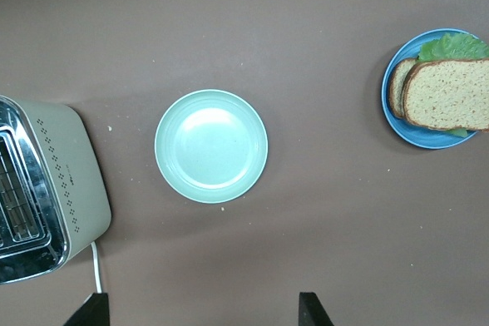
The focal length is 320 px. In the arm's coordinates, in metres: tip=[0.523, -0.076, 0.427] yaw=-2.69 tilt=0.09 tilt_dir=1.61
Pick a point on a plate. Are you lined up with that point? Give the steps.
Plate: at (210, 140)
Spot straight below the gripper: (228, 170)
Error right in the picture ≈ -0.031 m
Error up in the picture ≈ 0.055 m
Picture right, in the arm's axes = (cos(yaw), sin(yaw)) = (cos(-2.69), sin(-2.69)) = (-0.900, -0.436)
Picture up, in the arm's axes = (-sin(yaw), cos(yaw)) = (0.436, -0.900)
Move = error right × picture right + error up × picture up = -0.031 × (-0.900, -0.436) + 0.055 × (0.436, -0.900) = (0.052, -0.036) m
New position = tip + move = (0.523, -0.076) + (0.052, -0.036) = (0.575, -0.112) m
Length of the move = √(0.052² + (-0.036)²) = 0.063 m
Lined up (within 0.02 m)? 0.063 ≥ 0.02, so no
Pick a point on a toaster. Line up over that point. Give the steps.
Toaster: at (33, 206)
Spot straight below the gripper: (228, 170)
Error right in the picture ≈ -0.253 m
Error up in the picture ≈ -0.017 m
Picture right, in the arm's axes = (cos(yaw), sin(yaw)) = (cos(-2.69), sin(-2.69)) = (-0.900, -0.436)
Picture up, in the arm's axes = (-sin(yaw), cos(yaw)) = (0.436, -0.900)
Move = error right × picture right + error up × picture up = -0.253 × (-0.900, -0.436) + (-0.017) × (0.436, -0.900) = (0.220, 0.126) m
New position = tip + move = (0.523, -0.076) + (0.220, 0.126) = (0.743, 0.050) m
Length of the move = √(0.220² + 0.126²) = 0.254 m
Already lined up (within 0.02 m)? 0.254 ≥ 0.02, so no
